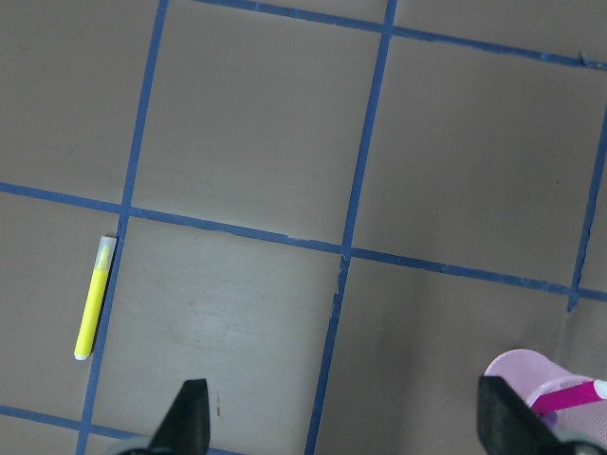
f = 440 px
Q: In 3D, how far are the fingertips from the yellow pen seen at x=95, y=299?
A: Approximately 38.1 centimeters.
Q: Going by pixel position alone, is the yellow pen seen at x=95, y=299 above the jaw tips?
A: Yes.
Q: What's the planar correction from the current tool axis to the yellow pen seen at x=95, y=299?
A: 23.6 centimeters left and 5.0 centimeters down.
